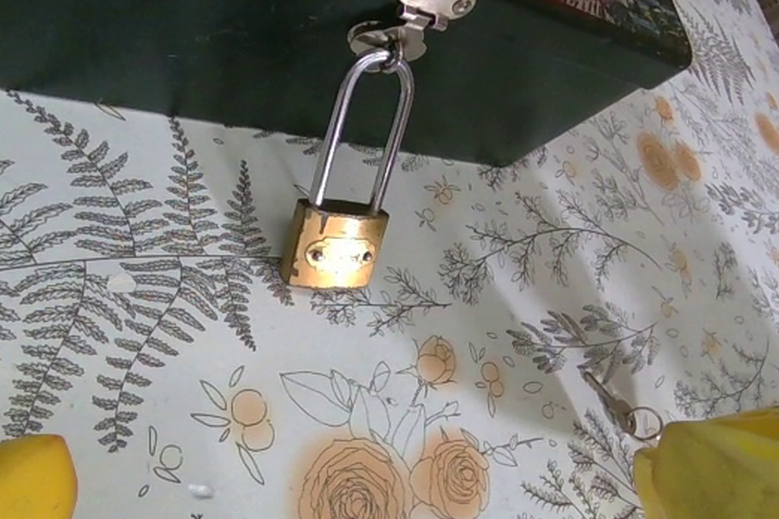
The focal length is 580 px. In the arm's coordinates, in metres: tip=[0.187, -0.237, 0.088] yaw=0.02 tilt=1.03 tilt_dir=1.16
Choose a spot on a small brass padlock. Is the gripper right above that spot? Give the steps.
Small brass padlock: pixel (336, 245)
Going straight down, the gripper lands at: (200, 482)
Offset right in the picture ≈ 0.027 m
Offset up in the picture ≈ 0.065 m
Picture right, in the arm's axes = (cos(yaw), sin(yaw)) = (cos(0.02), sin(0.02)) = (1.000, 0.020)
Picture up, in the arm's axes = (-sin(yaw), cos(yaw)) = (-0.020, 1.000)
Move = offset right × picture right + offset up × picture up = 0.027 × (1.000, 0.020) + 0.065 × (-0.020, 1.000) = (0.026, 0.066) m
New position = tip + move = (0.187, -0.237) + (0.026, 0.066) = (0.213, -0.171) m
Length of the move = √(0.026² + 0.066²) = 0.071 m
Lined up (within 0.02 m)? 0.071 ≥ 0.02, so no
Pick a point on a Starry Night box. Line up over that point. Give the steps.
Starry Night box: pixel (166, 8)
Going straight down, the gripper lands at: (200, 482)
Offset right in the picture ≈ -0.037 m
Offset up in the picture ≈ 0.101 m
Picture right, in the arm's axes = (cos(yaw), sin(yaw)) = (cos(0.02), sin(0.02)) = (1.000, 0.020)
Picture up, in the arm's axes = (-sin(yaw), cos(yaw)) = (-0.020, 1.000)
Move = offset right × picture right + offset up × picture up = -0.037 × (1.000, 0.020) + 0.101 × (-0.020, 1.000) = (-0.039, 0.100) m
New position = tip + move = (0.187, -0.237) + (-0.039, 0.100) = (0.148, -0.137) m
Length of the move = √((-0.039)² + 0.100²) = 0.107 m
Already lined up (within 0.02 m)? 0.107 ≥ 0.02, so no
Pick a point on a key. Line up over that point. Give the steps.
Key: pixel (611, 401)
Going straight down, the gripper lands at: (200, 482)
Offset right in the picture ≈ 0.179 m
Offset up in the picture ≈ 0.035 m
Picture right, in the arm's axes = (cos(yaw), sin(yaw)) = (cos(0.02), sin(0.02)) = (1.000, 0.020)
Picture up, in the arm's axes = (-sin(yaw), cos(yaw)) = (-0.020, 1.000)
Move = offset right × picture right + offset up × picture up = 0.179 × (1.000, 0.020) + 0.035 × (-0.020, 1.000) = (0.178, 0.039) m
New position = tip + move = (0.187, -0.237) + (0.178, 0.039) = (0.365, -0.198) m
Length of the move = √(0.178² + 0.039²) = 0.182 m
Already lined up (within 0.02 m)? 0.182 ≥ 0.02, so no
